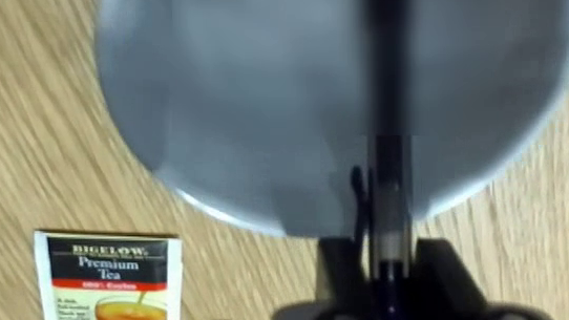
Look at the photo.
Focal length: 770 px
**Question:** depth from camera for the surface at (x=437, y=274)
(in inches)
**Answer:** Around 5.9 in.

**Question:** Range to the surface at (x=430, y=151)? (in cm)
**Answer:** Roughly 17.4 cm from the viewpoint.

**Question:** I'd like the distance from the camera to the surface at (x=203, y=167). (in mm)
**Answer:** The camera is 172 mm from the surface at (x=203, y=167).

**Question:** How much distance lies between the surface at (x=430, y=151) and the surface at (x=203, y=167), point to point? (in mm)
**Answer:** Close to 51 mm.

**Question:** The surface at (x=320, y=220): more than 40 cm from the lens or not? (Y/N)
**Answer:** N

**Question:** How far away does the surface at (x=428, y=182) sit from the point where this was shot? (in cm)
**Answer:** About 17.4 cm.

